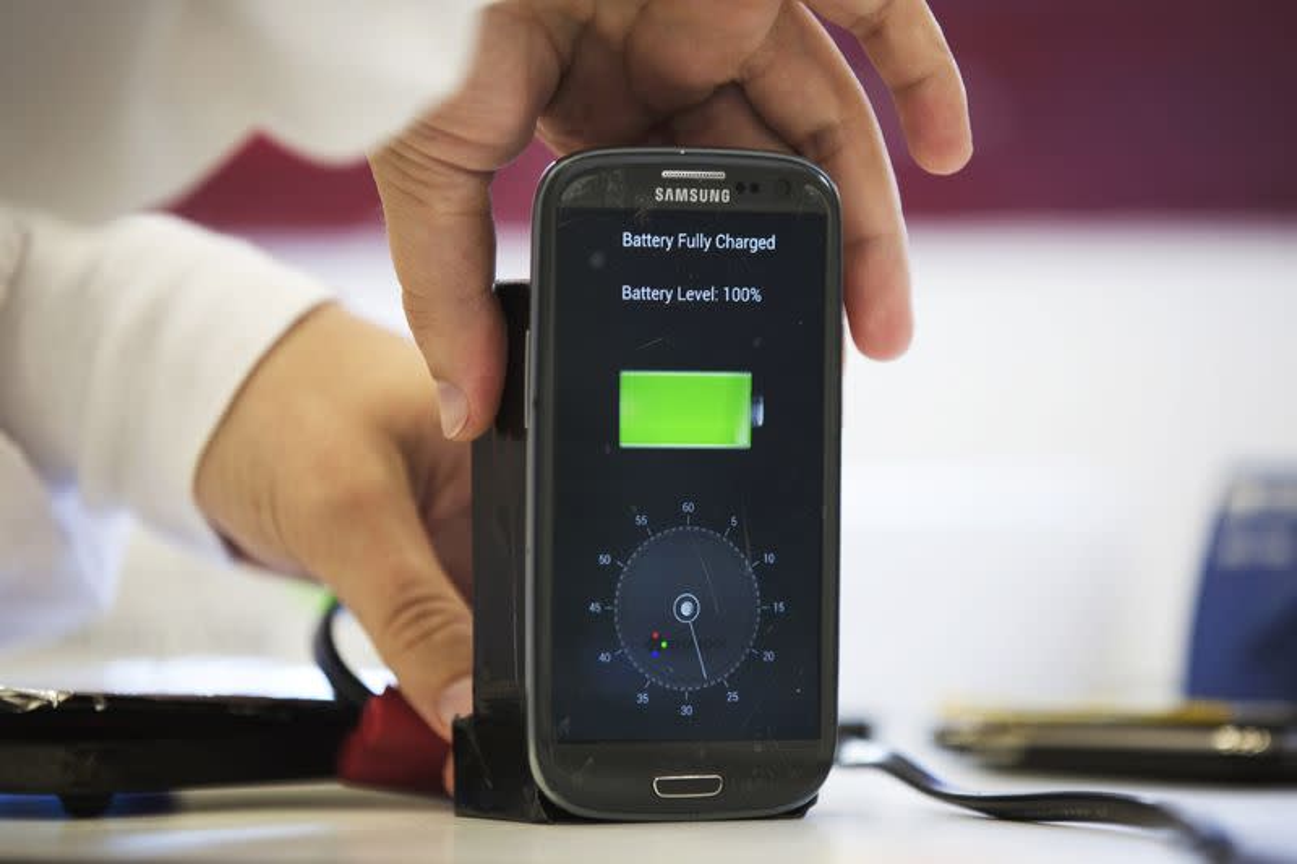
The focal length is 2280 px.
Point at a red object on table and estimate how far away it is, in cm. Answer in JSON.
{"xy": [393, 749], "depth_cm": 51.4}
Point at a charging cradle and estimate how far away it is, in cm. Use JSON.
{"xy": [506, 603], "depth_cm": 47.1}
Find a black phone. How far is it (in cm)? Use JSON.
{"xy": [683, 485], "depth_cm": 46.5}
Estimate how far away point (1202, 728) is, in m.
0.607
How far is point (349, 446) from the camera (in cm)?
55.8
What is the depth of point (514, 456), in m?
0.470
